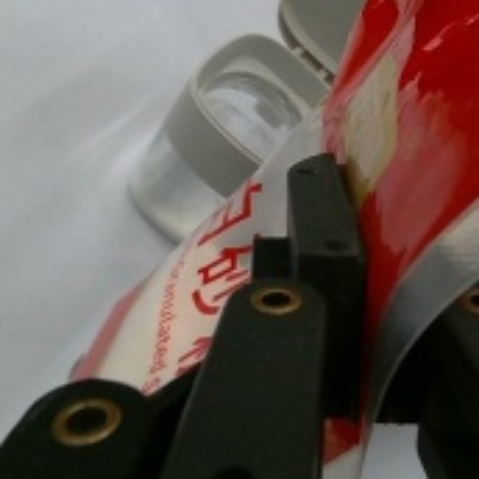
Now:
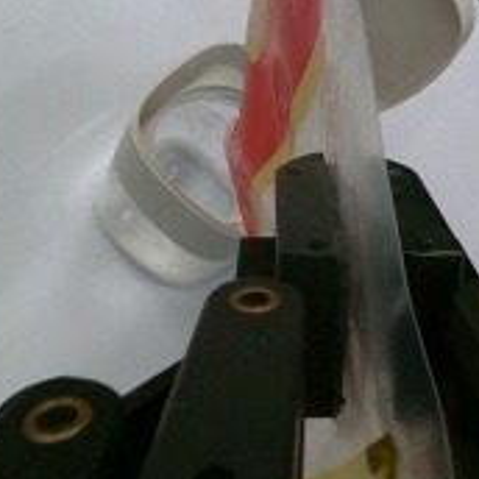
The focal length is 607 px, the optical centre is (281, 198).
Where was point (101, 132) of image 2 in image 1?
[128, 130]
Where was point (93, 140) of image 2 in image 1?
[121, 136]
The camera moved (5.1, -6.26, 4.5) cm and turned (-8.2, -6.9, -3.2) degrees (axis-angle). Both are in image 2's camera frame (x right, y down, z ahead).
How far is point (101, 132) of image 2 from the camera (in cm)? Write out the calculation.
Same point in image 1: (128, 130)
Lens distortion: small
Corrected for the turn = (128, 130) rotated by (8.2, 6.9, 3.2) degrees = (207, 36)
Shift in x = 207 − 101 = 106 px
Pixels from centre = 207 − 281 = -74 px
Depth = (focal length × move right − pixels from centre × move ahead) ÷ shift = (607 × 5.1 − (-74) × 4.5) ÷ 106 = (3095.7 − (-333)) ÷ 106 = 3428.7 ÷ 106 = 32.3 cm
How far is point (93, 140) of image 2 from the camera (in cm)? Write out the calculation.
Same point in image 1: (121, 136)
Lens distortion: small
Corrected for the turn = (121, 136) rotated by (8.2, 6.9, 3.2) degrees = (200, 42)
Shift in x = 200 − 93 = 107 px
Pixels from centre = 200 − 281 = -81 px
Depth = (focal length × move right − pixels from centre × move ahead) ÷ shift = (607 × 5.1 − (-81) × 4.5) ÷ 107 = (3095.7 − (-364.5)) ÷ 107 = 3460.2 ÷ 107 = 32.3 cm
